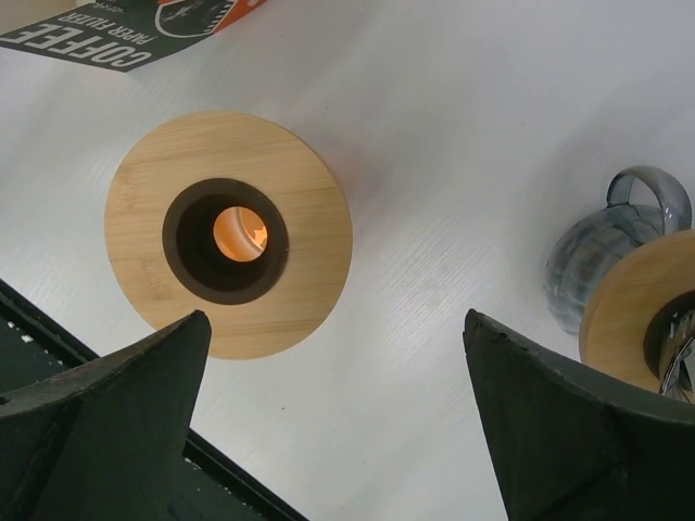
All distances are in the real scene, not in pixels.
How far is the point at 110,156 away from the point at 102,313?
0.14m

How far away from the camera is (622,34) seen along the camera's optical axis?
11.28 inches

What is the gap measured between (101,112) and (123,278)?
0.628 feet

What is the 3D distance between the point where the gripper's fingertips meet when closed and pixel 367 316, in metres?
0.20

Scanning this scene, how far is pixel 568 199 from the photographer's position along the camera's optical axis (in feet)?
1.04

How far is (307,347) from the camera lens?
1.193 feet

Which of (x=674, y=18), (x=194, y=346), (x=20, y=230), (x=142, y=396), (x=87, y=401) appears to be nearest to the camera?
(x=87, y=401)

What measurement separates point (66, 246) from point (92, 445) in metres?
0.34

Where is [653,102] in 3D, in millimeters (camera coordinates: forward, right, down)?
(295, 215, -114)

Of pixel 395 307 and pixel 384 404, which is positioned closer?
pixel 395 307

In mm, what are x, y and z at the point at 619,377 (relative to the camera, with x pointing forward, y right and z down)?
(237, 153, 64)

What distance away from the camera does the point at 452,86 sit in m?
0.30

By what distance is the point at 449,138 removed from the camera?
0.31 metres

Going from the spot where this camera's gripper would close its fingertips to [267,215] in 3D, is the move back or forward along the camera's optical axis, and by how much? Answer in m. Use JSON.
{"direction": "forward", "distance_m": 0.047}

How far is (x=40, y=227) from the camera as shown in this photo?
1.170 ft

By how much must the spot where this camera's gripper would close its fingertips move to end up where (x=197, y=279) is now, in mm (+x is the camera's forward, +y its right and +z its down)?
(58, -69, -13)

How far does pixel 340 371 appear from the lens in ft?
1.20

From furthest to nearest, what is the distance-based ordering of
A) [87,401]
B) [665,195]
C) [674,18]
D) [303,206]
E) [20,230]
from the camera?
[20,230], [674,18], [665,195], [303,206], [87,401]

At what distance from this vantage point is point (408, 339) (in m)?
0.35

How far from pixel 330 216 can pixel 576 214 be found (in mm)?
220

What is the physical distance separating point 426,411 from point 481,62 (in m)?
0.28

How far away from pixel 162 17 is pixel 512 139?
0.24 m

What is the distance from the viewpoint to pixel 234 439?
1.291 ft

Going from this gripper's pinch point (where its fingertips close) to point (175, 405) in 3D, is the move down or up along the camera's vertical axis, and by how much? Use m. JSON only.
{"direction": "down", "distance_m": 0.019}

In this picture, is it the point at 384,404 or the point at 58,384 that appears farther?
the point at 384,404

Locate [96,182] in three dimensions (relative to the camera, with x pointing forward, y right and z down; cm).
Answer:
(34.3, -20.4, -6.6)

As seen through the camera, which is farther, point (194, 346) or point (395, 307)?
point (395, 307)
